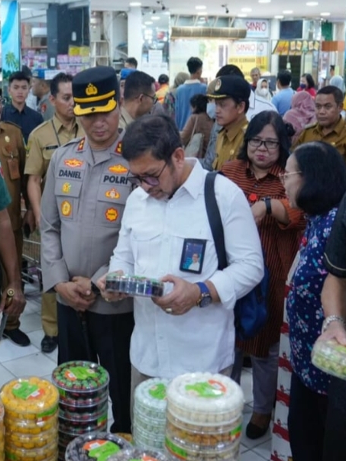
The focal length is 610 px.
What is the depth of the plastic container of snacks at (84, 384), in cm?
179.0
